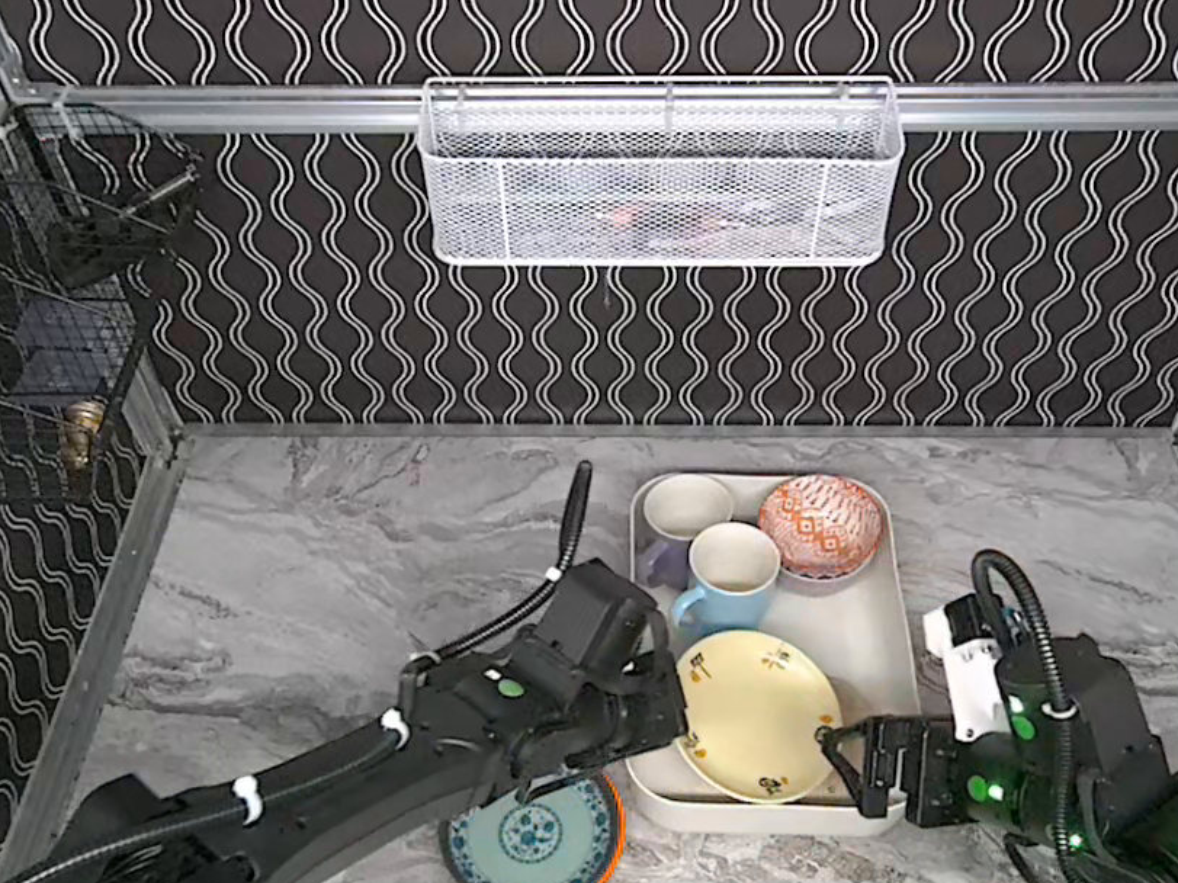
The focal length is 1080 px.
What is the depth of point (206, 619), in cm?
106.7
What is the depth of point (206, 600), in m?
1.080
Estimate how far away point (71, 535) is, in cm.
108.4
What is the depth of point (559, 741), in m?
0.649
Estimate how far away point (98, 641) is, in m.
1.112
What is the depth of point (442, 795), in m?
0.579
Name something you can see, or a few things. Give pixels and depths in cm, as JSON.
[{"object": "black wire basket", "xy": [2, 352], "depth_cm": 94.8}]
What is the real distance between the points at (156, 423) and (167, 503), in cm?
10.8
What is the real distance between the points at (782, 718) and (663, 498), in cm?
25.2
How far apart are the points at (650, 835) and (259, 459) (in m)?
0.621
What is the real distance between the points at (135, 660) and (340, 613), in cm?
19.4
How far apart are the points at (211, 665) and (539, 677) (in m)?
0.493
